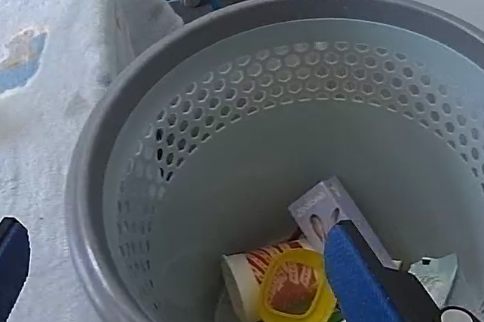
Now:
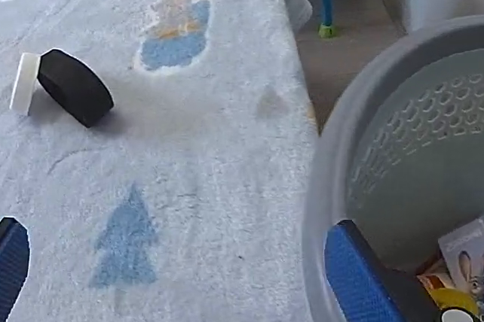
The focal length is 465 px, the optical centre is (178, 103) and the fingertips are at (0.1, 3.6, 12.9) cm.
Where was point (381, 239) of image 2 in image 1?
[226, 212]
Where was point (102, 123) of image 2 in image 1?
out of view
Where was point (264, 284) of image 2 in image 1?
[56, 236]
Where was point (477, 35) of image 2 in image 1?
[254, 15]
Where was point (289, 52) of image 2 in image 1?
[98, 62]
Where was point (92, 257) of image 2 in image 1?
out of view
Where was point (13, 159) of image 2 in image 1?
out of view
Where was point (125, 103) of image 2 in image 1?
out of view
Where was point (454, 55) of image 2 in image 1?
[232, 36]
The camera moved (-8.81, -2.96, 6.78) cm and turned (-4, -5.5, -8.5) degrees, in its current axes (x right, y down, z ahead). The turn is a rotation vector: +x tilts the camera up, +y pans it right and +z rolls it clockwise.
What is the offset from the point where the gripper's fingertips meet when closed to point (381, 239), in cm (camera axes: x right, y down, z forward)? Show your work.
Match in image 1: (226, 212)
Lens distortion: too large to triangulate
Estimated depth: about 30.9 cm
Right of the camera: about 15.0 cm
Down from the camera: about 10.0 cm
Offset = (right, down, depth) - fingertips = (15.0, 10.0, 30.9) - (0.1, 3.6, 12.9) = (14.9, 6.4, 18.0) cm
Between the fingers? no
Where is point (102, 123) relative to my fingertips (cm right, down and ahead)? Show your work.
Match in image 1: out of view, so can't triangulate
Estimated depth: about 26.8 cm
Right of the camera = (x - centre x) * depth / focal length = (102 - 178) * 26.8 / 465 = -4.4 cm
Down from the camera = (y - centre y) * depth / focal length = (123 - 103) * 26.8 / 465 = 1.2 cm
Offset = (right, down, depth) - fingertips = (-4.4, 1.2, 26.8) - (0.1, 3.6, 12.9) = (-4.5, -2.4, 13.9) cm
Between the fingers? no
